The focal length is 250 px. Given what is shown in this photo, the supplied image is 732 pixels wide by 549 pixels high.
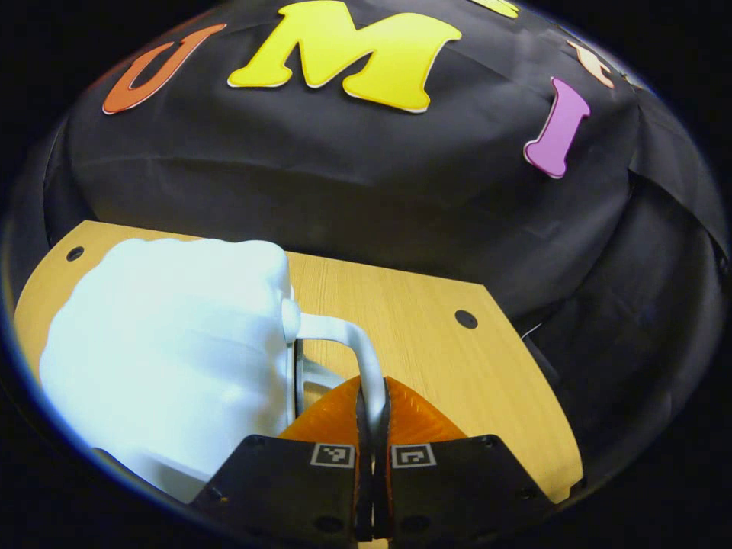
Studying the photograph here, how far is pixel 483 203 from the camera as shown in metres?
0.413

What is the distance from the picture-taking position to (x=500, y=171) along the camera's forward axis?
1.219 feet

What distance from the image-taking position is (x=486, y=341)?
1.278 feet

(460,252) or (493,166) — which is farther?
(460,252)

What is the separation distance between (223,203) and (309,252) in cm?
19.9

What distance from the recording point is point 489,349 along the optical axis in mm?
373

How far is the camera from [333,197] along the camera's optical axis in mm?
382

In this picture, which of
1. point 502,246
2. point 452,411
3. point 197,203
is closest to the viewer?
point 452,411

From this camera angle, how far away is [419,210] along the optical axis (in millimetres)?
414

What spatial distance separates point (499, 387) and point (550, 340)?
1.339 ft

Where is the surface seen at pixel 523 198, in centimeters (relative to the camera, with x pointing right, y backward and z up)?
(33.1, -41.0, 18.5)

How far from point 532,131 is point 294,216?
50.5 cm

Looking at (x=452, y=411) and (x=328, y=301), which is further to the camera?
(x=328, y=301)

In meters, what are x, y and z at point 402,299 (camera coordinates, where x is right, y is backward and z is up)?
(0.067, -0.430, -0.051)

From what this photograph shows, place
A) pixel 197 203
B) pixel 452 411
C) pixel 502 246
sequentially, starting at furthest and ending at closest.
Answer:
1. pixel 502 246
2. pixel 197 203
3. pixel 452 411

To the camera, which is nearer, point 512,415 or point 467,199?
point 512,415

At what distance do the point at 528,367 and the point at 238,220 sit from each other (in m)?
0.630

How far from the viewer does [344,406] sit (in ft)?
0.345

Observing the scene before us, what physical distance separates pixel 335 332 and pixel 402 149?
13.39 inches

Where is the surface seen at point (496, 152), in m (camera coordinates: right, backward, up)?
(0.236, -0.345, 0.259)

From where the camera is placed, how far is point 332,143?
32.2 cm

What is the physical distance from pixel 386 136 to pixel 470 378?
0.446 metres

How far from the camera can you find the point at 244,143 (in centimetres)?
29.7
